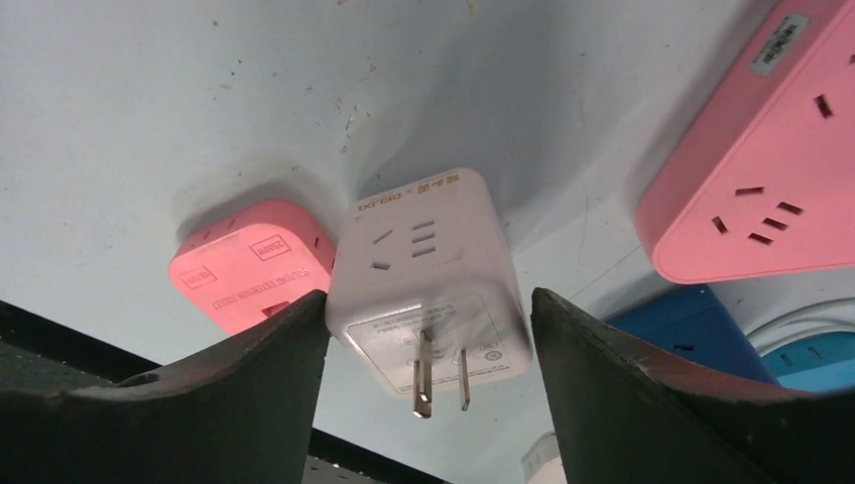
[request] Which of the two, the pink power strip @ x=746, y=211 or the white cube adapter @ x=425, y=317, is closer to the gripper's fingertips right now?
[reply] white cube adapter
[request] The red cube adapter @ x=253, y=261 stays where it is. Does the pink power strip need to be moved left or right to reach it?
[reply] left
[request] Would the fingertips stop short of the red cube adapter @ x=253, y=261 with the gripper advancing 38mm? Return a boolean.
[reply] false
